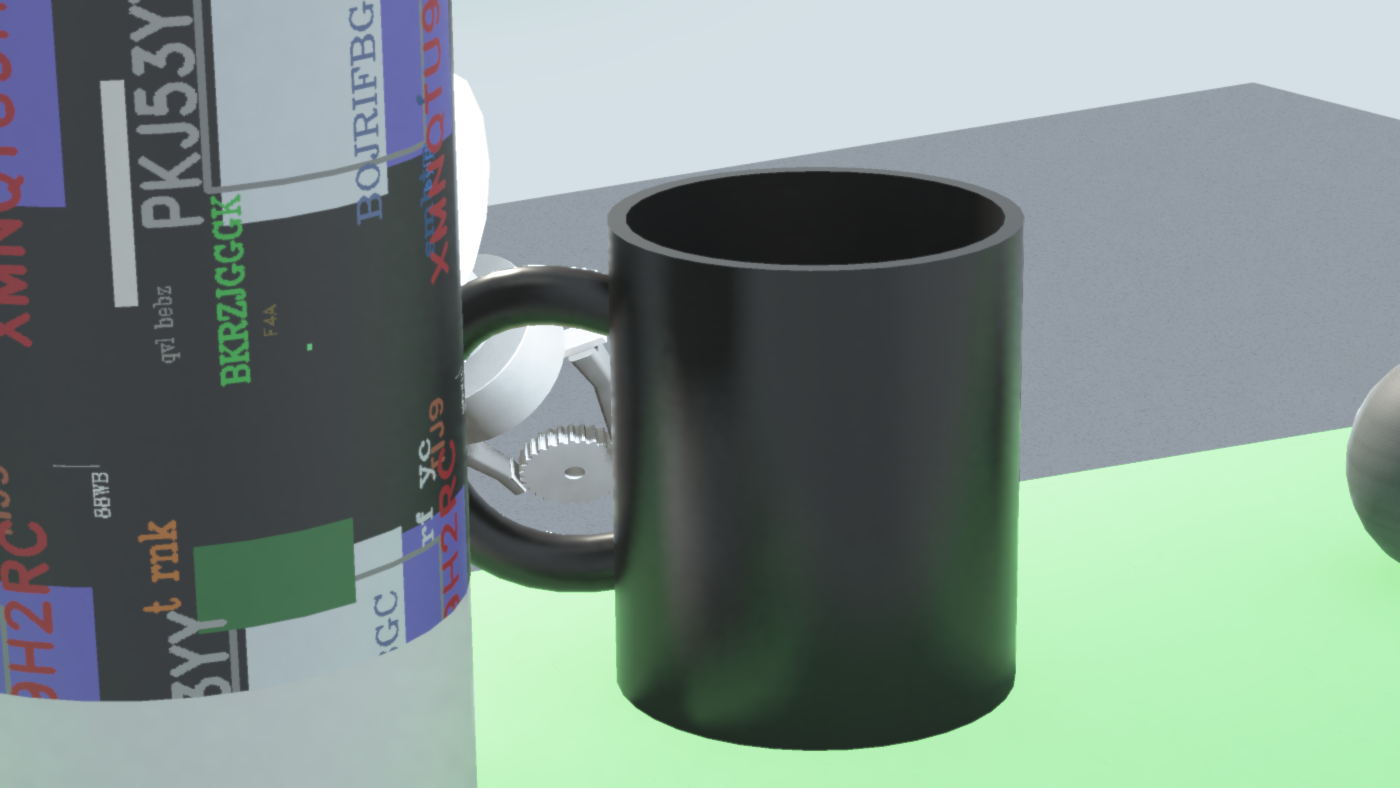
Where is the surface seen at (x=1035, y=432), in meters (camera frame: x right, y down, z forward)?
(0.499, 0.057, 4.961)

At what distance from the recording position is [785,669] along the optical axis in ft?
1.72

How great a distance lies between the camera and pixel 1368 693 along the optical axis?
548 mm

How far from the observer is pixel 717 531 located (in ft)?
1.71

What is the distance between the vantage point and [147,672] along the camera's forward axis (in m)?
0.45

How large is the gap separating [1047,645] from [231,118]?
202 mm

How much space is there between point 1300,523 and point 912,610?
5.13 inches

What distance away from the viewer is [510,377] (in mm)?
1533

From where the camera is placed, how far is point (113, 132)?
423 mm

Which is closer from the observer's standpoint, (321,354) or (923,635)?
(321,354)

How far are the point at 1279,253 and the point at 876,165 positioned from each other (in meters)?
0.97

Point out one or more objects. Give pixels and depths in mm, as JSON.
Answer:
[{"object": "mug", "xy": [795, 452], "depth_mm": 513}]

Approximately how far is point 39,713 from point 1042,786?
0.514ft

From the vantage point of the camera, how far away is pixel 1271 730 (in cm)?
53.3

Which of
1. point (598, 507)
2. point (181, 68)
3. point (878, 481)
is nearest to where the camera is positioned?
point (181, 68)

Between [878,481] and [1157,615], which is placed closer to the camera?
[878,481]

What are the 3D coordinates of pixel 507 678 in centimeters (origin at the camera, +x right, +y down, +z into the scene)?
(-3.2, 4.8, 55.8)

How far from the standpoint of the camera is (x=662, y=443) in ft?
1.72
